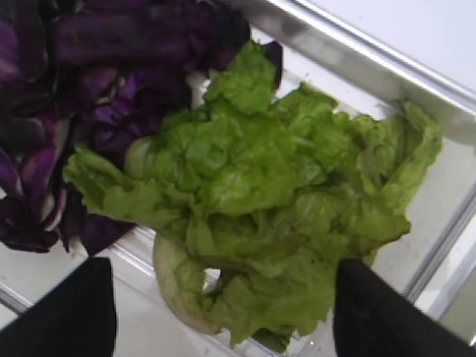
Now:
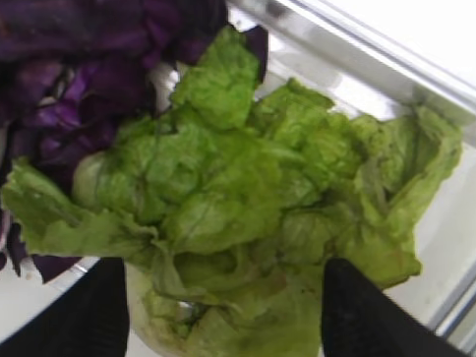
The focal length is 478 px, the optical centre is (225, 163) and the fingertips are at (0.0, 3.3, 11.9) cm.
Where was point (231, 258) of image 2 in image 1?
[254, 226]
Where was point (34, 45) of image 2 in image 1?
[99, 51]
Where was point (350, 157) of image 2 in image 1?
[351, 149]
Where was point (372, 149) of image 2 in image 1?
[369, 142]
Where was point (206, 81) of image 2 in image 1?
[233, 82]
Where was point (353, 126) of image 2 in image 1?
[353, 122]
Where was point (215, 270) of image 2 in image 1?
[240, 236]
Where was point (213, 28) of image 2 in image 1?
[239, 42]
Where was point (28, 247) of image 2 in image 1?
[89, 208]
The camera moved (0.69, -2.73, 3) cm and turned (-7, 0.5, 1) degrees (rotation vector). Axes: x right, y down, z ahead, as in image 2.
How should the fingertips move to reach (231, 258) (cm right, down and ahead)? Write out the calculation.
Same point in image 1: (254, 226)
Lens distortion: small
Without the rotation = (254, 226) rotated by (7, -0.5, -1) degrees = (250, 167)
Parallax in y = 167 - 258 = -91 px
Pixels from centre = 167 - 163 = 4 px
Depth = (focal length * move down - pixels from centre * move ahead) / parallax = (478 * (-2.73) - 4 * 3) / (-91) = (-1304.94 - 12) / (-91) = -1316.94 / (-91) = 14.5 cm
Right of the camera = (x - centre x) * depth / focal length = (231 - 225) * 14.5 / 478 = 0.2 cm
Down from the camera = (y - centre y) * depth / focal length = (258 - 163) * 14.5 / 478 = 2.9 cm
Offset = (right, down, depth) - fingertips = (0.2, 2.9, 14.5) - (0.0, 3.3, 11.9) = (0.2, -0.4, 2.6) cm
Would closing now pinch that exact spot? no
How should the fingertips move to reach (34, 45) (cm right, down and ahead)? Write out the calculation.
Same point in image 1: (99, 51)
Lens distortion: small
Without the rotation = (99, 51) rotated by (7, -0.5, -1) degrees = (87, -11)
Parallax in y = -11 - 45 = -56 px
Pixels from centre = -11 - 163 = -174 px
Depth = (focal length * move down - pixels from centre * move ahead) / parallax = (478 * (-2.73) - (-174) * 3) / (-56) = (-1304.94 - (-522)) / (-56) = -782.94 / (-56) = 14.0 cm
Right of the camera = (x - centre x) * depth / focal length = (34 - 225) * 14.0 / 478 = -5.6 cm
Down from the camera = (y - centre y) * depth / focal length = (45 - 163) * 14.0 / 478 = -3.5 cm
Offset = (right, down, depth) - fingertips = (-5.6, -3.5, 14.0) - (0.0, 3.3, 11.9) = (-5.6, -6.8, 2.1) cm
Would closing now pinch that exact spot? no
